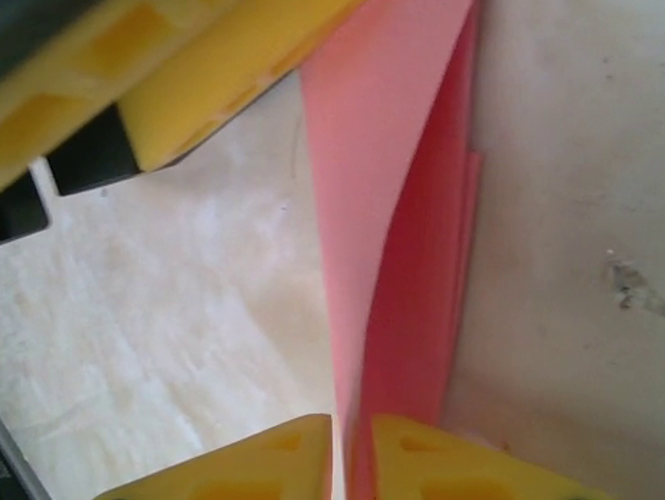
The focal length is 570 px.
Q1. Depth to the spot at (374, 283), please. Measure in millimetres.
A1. about 111 mm

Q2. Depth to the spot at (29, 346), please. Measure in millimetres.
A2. about 295 mm

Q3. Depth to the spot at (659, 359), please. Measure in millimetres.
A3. about 76 mm

